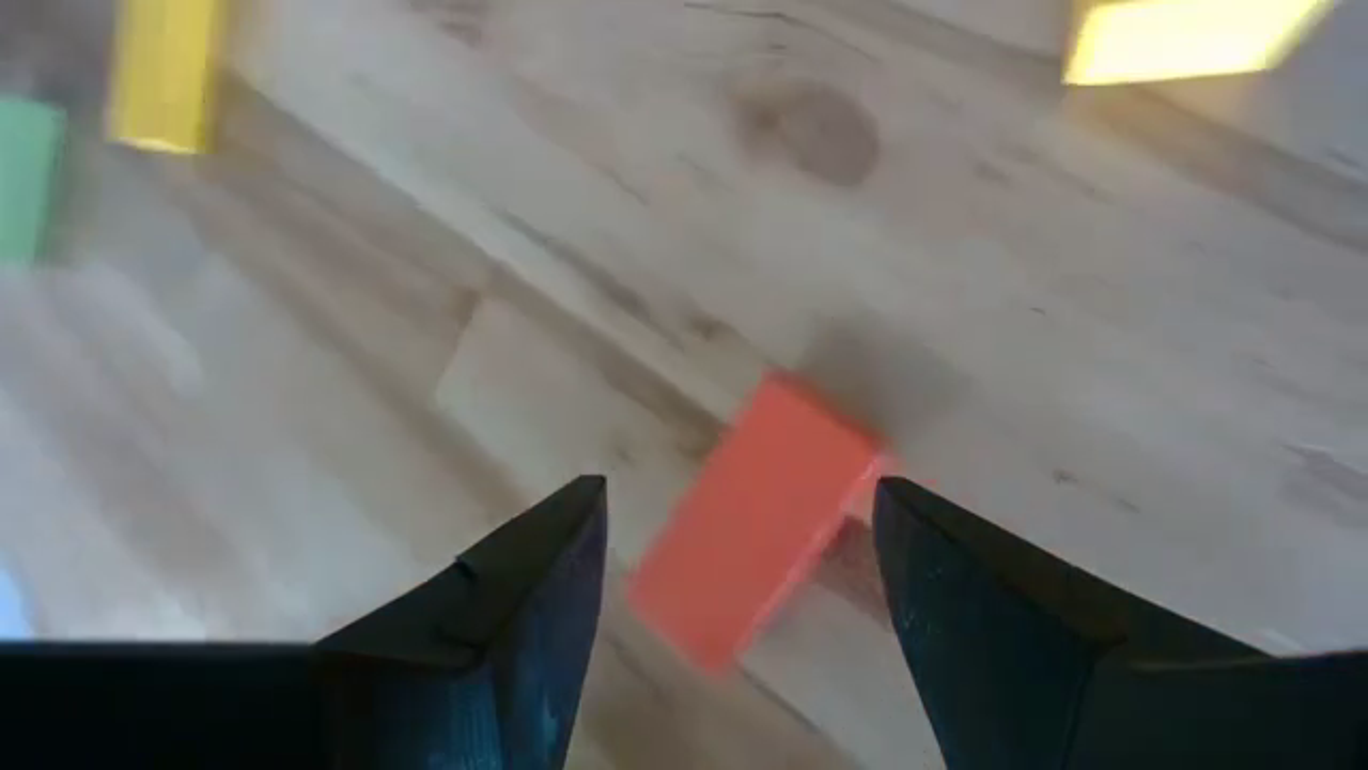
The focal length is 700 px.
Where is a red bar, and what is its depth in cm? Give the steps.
Position in the image: (749, 544)
Edge pixels: (671, 639), (830, 413)
Size in the image = sqrt((830 - 671)^2 + (639 - 413)^2) = 276 px
Physical size: about 6.0 cm
Distance = focal length * physical size / size in the image = 700 * 6.0 / 276 = 15.2 cm
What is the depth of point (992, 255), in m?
0.14
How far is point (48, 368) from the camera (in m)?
0.27
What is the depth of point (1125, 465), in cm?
12.9
